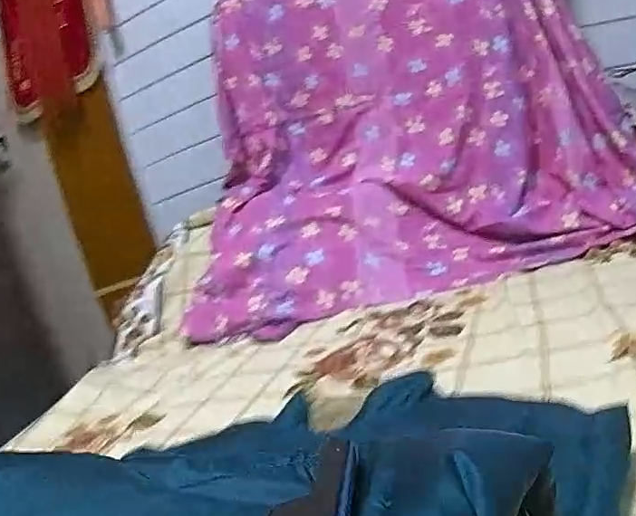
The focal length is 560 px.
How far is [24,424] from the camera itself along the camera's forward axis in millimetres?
1676

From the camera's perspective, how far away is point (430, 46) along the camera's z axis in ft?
4.146

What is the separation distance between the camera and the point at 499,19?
1185 millimetres

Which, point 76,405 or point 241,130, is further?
point 241,130

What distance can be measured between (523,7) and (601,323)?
0.815 meters

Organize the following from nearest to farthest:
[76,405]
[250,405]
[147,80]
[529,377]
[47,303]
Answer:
[529,377]
[250,405]
[76,405]
[147,80]
[47,303]

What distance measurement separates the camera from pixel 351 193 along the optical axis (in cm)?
131.4

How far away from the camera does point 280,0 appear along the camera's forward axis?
1.357 metres

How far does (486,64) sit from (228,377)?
2.955ft

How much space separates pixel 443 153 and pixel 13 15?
1.613m

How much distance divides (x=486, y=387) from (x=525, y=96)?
84.2 cm

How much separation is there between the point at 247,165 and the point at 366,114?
338 millimetres

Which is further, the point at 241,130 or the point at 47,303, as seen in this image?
the point at 47,303

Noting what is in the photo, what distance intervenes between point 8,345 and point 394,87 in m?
1.479

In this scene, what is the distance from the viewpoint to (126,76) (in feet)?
5.557

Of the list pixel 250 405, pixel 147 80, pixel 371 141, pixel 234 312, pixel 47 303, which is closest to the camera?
pixel 250 405

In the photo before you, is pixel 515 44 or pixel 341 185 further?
pixel 341 185

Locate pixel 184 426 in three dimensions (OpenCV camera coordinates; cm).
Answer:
(-20.9, 25.3, 81.2)

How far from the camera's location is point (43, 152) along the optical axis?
1.873 metres

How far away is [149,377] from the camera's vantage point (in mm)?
1118

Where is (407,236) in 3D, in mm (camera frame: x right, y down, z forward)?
(206, -50, 1290)

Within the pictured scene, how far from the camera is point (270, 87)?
1.425 meters

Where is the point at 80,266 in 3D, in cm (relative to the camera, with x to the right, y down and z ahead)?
(-88.1, 1.6, 193.7)
